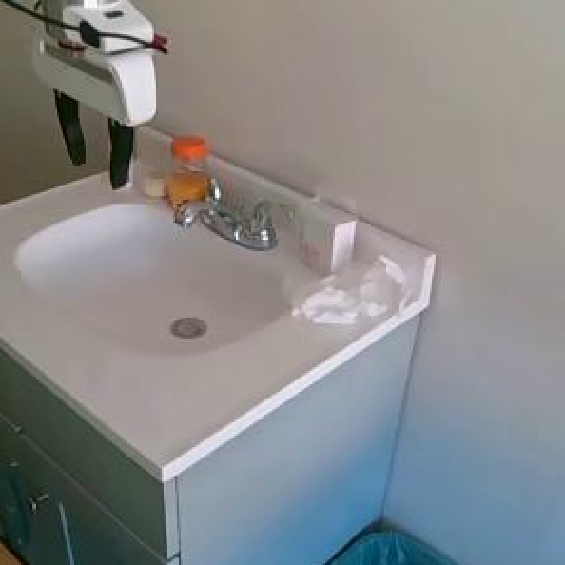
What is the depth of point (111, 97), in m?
0.822
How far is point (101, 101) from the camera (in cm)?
83.8
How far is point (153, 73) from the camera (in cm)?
81.0
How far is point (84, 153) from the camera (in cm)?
95.9
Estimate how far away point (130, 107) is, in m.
0.805
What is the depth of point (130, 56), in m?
0.790
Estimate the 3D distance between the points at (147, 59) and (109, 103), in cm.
6.6
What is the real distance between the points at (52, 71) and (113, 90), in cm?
12.3
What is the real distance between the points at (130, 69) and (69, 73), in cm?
11.3
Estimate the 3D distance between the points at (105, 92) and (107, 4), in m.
0.089
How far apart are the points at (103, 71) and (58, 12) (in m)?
0.073
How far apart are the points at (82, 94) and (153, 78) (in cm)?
10.0
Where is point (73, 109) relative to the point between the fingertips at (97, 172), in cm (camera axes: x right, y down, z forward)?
-2.6, -7.3, -2.1
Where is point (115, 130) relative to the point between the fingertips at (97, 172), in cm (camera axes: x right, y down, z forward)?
3.8, -3.0, -8.3
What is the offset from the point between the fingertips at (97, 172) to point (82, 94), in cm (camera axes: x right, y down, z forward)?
0.0, -7.3, -7.9
